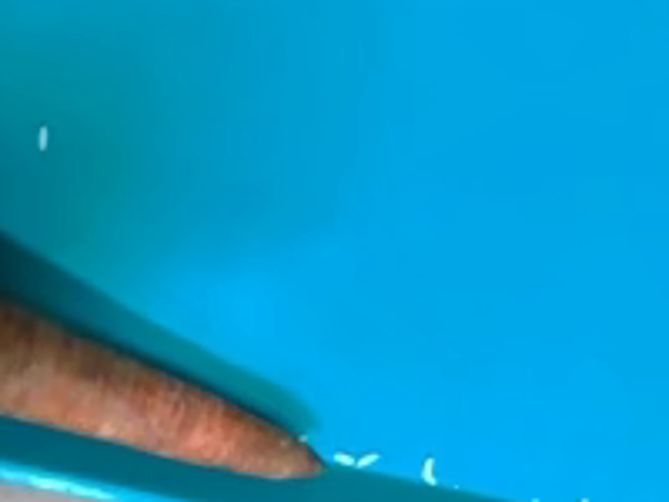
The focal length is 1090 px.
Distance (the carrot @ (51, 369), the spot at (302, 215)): 2.8 in
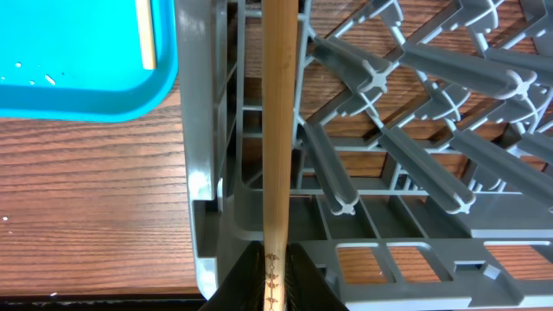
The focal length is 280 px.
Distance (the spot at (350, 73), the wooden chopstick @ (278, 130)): 2.0 in
